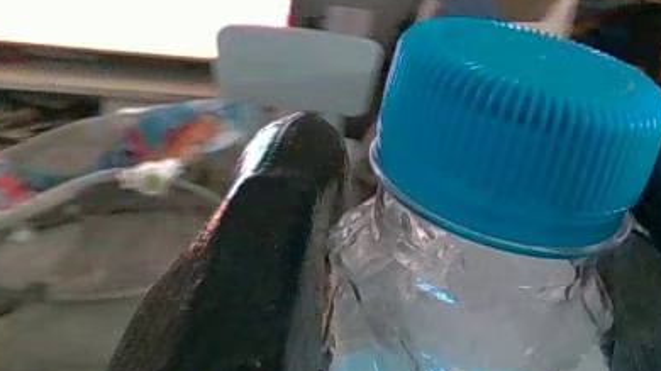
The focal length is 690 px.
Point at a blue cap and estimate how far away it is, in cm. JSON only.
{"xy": [521, 136], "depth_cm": 6.4}
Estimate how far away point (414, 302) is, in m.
0.082
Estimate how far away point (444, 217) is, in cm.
7.0
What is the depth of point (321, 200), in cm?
7.4
